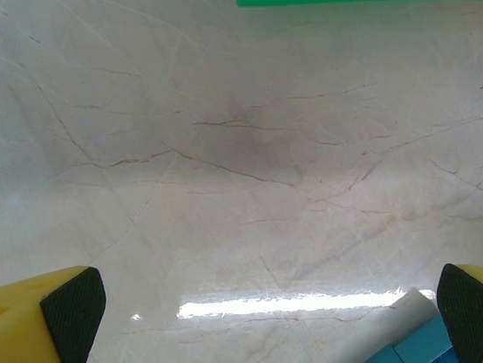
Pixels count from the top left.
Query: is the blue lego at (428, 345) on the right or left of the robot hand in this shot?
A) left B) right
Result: B
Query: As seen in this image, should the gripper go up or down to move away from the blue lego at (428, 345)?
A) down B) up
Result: B
